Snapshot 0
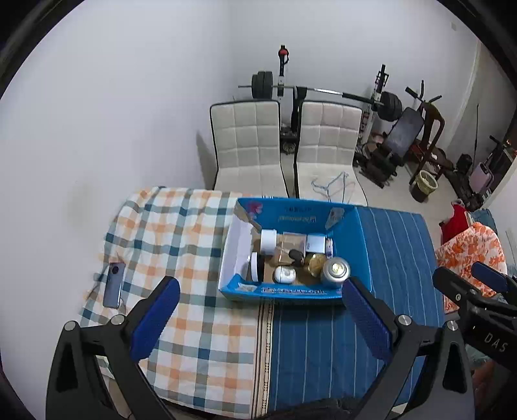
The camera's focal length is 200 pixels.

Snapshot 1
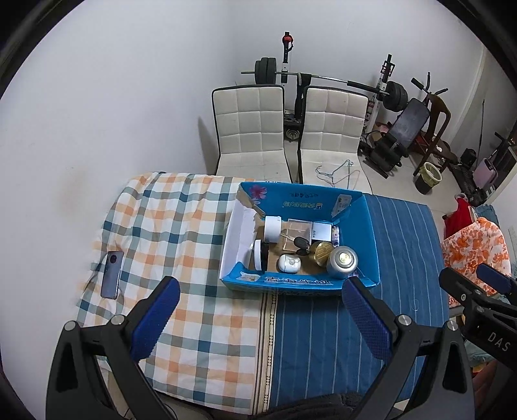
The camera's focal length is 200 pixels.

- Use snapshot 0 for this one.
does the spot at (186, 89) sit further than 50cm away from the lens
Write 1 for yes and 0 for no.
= 1
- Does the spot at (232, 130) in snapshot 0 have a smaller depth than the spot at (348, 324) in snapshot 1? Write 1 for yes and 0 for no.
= 0
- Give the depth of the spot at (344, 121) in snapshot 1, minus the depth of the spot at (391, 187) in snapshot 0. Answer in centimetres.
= -68.5
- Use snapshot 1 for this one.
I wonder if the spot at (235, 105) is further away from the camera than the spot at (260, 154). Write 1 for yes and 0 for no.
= 0
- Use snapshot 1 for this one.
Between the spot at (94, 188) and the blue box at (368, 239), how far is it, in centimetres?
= 75.7
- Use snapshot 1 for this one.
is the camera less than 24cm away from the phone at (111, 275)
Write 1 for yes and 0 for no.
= 0
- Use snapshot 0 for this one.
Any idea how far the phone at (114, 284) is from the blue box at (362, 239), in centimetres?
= 71.5
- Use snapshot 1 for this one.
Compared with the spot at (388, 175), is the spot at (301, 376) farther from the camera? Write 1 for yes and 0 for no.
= 0
